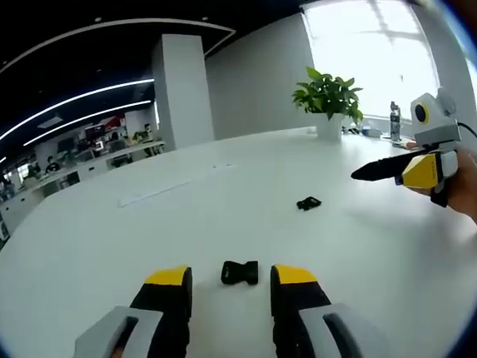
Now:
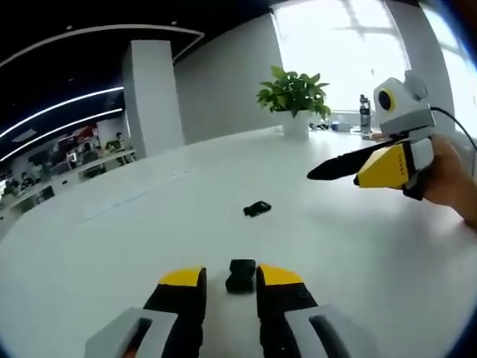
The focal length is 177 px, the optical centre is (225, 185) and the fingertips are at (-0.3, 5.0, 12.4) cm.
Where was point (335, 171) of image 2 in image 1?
[376, 173]
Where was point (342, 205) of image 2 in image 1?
[375, 207]
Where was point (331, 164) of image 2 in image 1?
[372, 167]
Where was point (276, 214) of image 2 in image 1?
[318, 211]
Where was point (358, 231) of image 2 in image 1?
[387, 232]
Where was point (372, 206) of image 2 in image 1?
[402, 210]
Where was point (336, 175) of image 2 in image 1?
[377, 177]
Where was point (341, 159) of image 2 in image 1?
[381, 163]
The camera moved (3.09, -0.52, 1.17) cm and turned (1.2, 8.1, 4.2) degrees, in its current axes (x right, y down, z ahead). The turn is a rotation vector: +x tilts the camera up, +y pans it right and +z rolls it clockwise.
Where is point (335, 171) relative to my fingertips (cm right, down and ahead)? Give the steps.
Same point in image 1: (376, 173)
Lens distortion: too large to triangulate
Estimated depth ≈ 18.6 cm
Right of the camera ≈ 13.5 cm
Down from the camera ≈ -1.8 cm
Offset = (right, down, depth) - fingertips = (13.5, -1.8, 18.6) - (-0.3, 5.0, 12.4) = (13.8, -6.8, 6.2) cm
If I closed now, would that point be between the fingertips? no
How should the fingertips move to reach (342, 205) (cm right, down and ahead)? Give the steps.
Same point in image 1: (375, 207)
Lens distortion: too large to triangulate
Estimated depth ≈ 18.2 cm
Right of the camera ≈ 14.3 cm
Down from the camera ≈ 2.4 cm
Offset = (right, down, depth) - fingertips = (14.3, 2.4, 18.2) - (-0.3, 5.0, 12.4) = (14.6, -2.6, 5.8) cm
If I closed now, would that point be between the fingertips? no
